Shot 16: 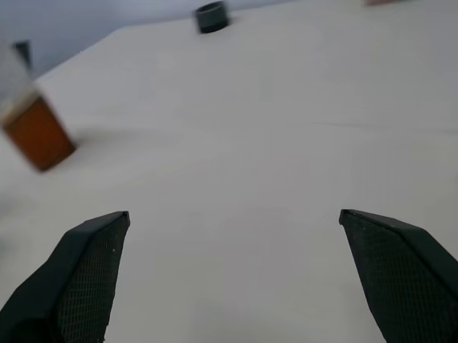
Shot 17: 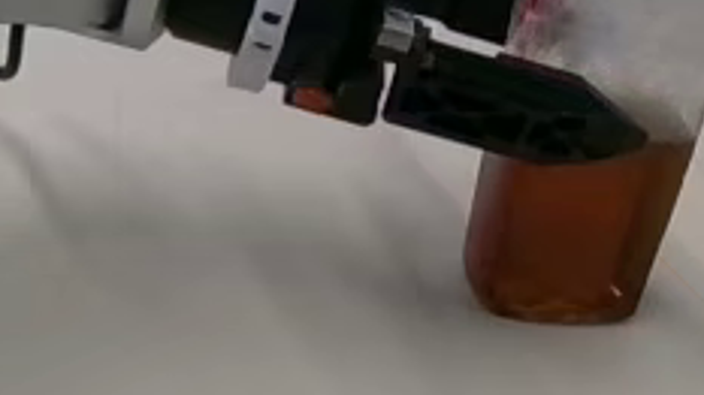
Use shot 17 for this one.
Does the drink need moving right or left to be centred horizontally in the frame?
left

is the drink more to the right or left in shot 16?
left

